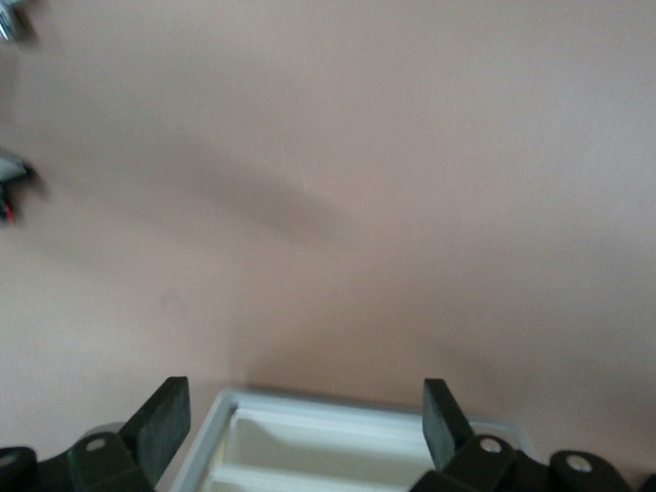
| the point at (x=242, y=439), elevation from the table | 33 millimetres |
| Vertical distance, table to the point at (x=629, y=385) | 0 millimetres |
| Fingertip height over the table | 183 millimetres |
